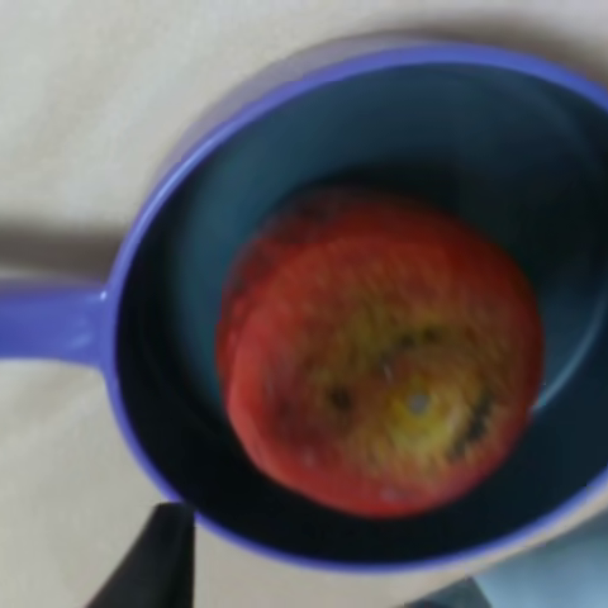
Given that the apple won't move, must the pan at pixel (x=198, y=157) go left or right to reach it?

Right

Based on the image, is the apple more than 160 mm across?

No

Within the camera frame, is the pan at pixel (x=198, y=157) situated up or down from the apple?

Up

